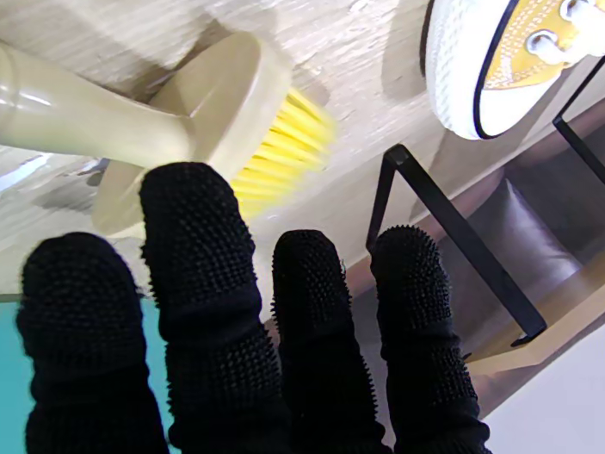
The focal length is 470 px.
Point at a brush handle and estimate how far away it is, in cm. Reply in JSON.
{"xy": [27, 109], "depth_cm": 9.8}
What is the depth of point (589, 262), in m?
0.522
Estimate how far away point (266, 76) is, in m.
0.143
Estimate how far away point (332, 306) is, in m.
0.101
